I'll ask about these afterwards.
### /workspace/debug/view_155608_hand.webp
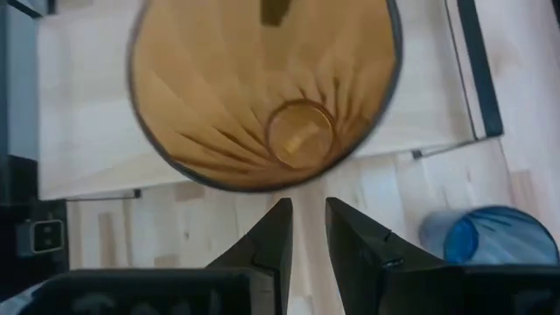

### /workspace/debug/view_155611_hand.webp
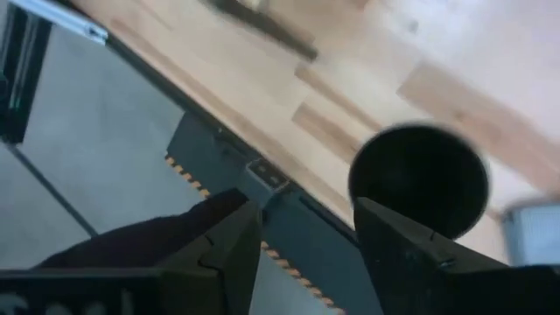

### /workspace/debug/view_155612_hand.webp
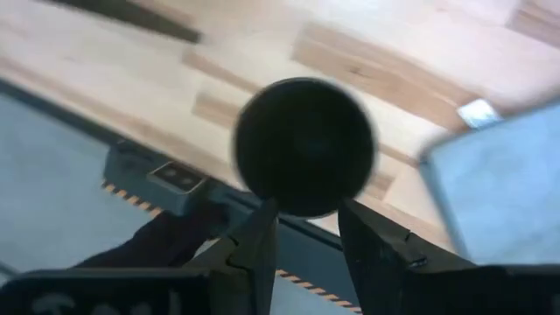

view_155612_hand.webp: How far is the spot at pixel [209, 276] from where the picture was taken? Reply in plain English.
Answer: Depth: 3.5 centimetres.
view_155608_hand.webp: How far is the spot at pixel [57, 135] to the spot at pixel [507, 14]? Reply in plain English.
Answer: Close to 54.8 centimetres.
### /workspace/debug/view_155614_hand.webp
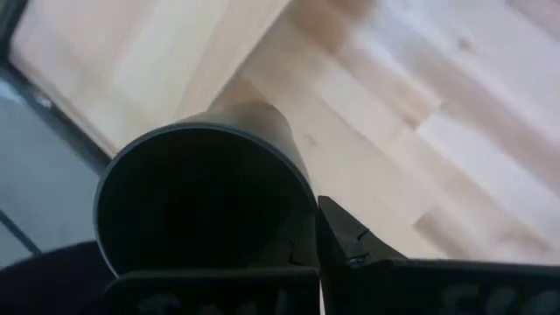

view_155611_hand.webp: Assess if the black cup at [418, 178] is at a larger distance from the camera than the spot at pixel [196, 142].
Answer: Nope.
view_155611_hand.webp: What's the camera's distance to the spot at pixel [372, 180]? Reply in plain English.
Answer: Depth: 17.8 centimetres.
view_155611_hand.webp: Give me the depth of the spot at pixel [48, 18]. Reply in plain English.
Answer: 37.8 centimetres or so.
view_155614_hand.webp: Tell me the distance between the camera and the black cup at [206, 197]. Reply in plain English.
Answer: Somewhere near 15.9 centimetres.
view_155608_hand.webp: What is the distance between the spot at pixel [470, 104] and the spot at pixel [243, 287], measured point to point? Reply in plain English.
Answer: ~24.9 centimetres
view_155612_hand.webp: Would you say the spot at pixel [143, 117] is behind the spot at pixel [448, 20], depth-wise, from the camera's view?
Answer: Yep.
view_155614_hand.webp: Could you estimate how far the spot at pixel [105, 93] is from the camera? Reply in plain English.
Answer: Approximately 25.3 centimetres.
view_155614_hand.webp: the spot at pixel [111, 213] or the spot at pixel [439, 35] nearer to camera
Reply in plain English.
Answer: The spot at pixel [111, 213] is closest.
